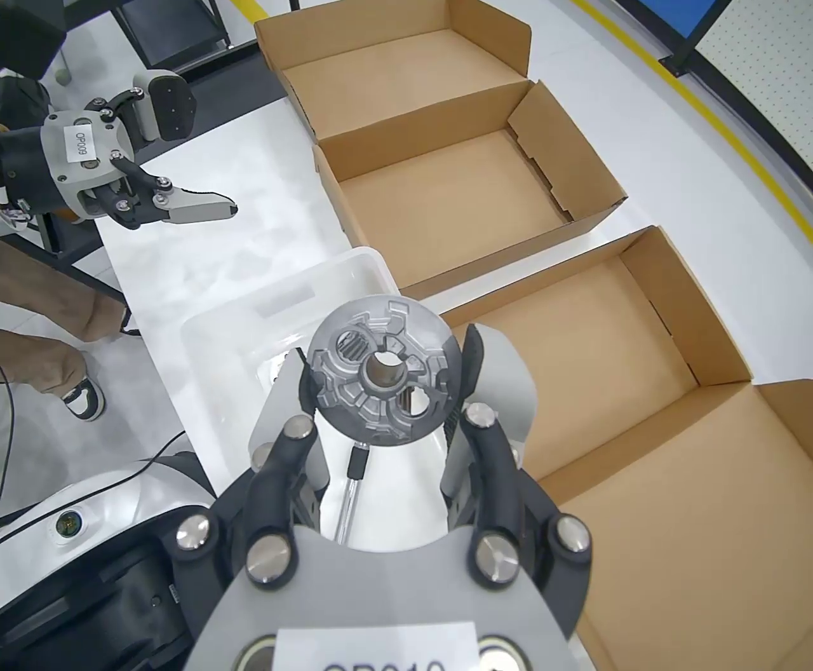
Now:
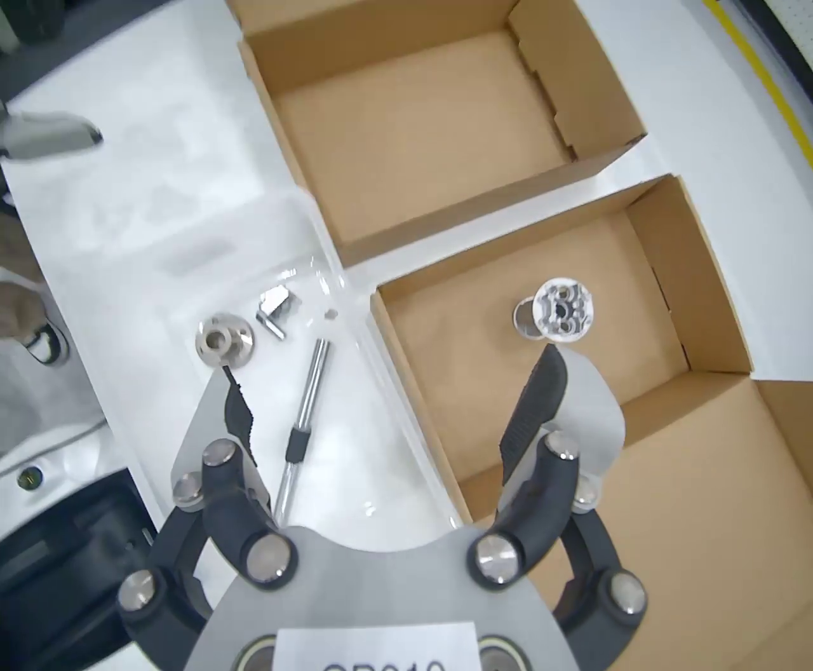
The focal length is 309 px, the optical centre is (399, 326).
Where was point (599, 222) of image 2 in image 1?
[598, 267]
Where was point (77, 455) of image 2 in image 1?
[116, 502]
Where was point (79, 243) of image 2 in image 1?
[171, 295]
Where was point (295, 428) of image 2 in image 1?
[355, 447]
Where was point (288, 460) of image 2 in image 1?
[349, 477]
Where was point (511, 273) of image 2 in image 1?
[530, 311]
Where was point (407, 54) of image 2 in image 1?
[432, 150]
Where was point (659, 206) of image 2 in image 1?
[647, 251]
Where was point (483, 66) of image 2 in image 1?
[491, 156]
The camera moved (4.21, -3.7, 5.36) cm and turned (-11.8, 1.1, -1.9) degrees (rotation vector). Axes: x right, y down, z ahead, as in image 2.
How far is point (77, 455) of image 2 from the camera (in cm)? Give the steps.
Match in image 1: (116, 502)
Lens distortion: too large to triangulate
Depth ~ 50.4 cm
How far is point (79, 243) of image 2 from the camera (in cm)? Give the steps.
Match in image 1: (171, 295)
Lens distortion: too large to triangulate
Depth ~ 29.6 cm
